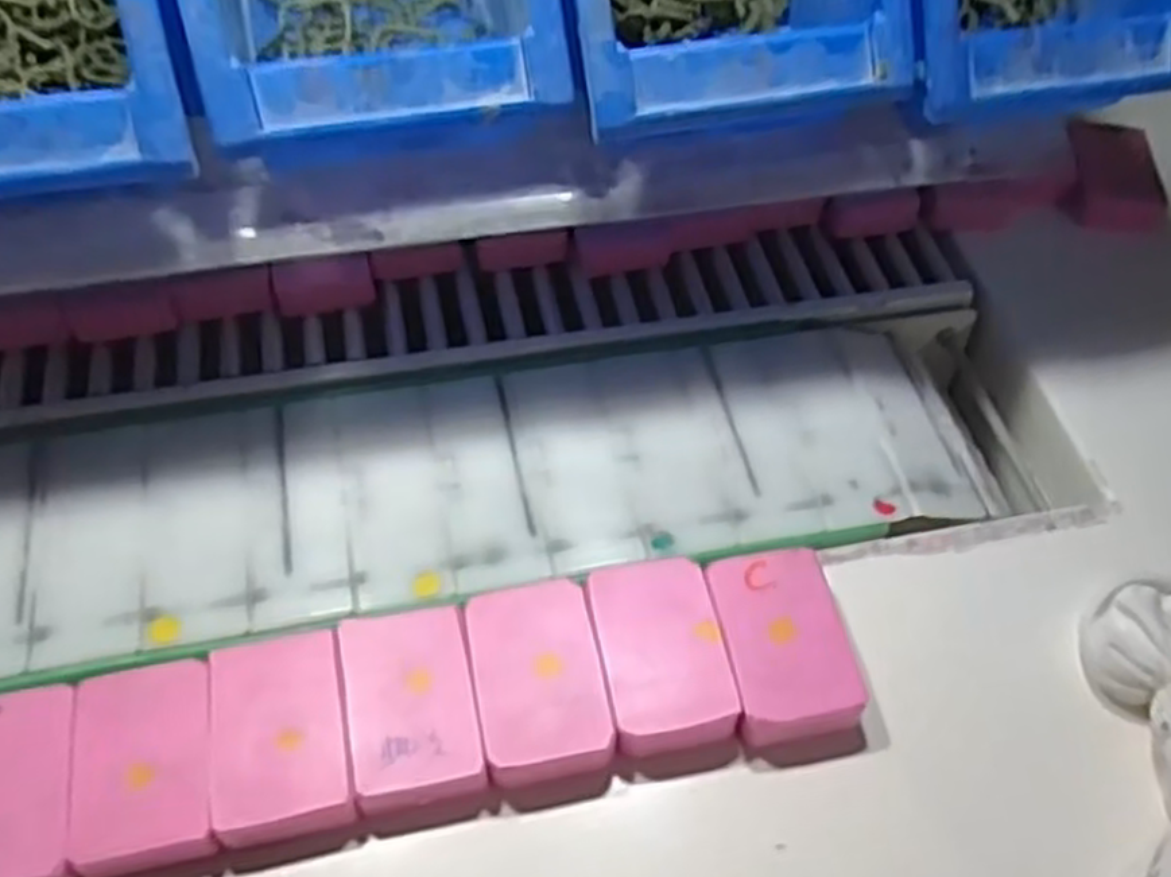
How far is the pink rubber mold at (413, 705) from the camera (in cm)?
37.6
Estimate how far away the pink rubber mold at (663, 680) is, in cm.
39.3
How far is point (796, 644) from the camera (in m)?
0.39
